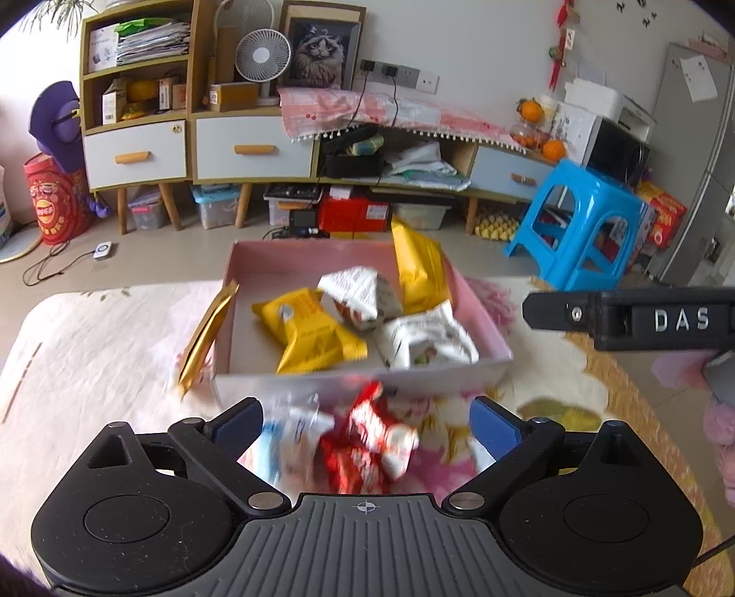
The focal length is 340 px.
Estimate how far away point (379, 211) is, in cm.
114.6
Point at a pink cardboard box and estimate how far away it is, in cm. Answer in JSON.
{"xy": [266, 268], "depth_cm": 38.7}
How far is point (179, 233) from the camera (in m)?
1.026
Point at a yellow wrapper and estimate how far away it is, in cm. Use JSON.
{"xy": [425, 287], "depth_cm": 35.0}
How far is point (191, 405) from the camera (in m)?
0.253
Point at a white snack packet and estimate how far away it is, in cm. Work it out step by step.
Location: (430, 336)
Edge pixels: (384, 359), (465, 330)
Size in the image = sqrt((465 - 384)**2 + (359 - 330)**2) = 86 px
True size ~ 8.0 cm
Depth = focal length * true size / size in the image = 340 * 8.0 / 86 = 31.6 cm
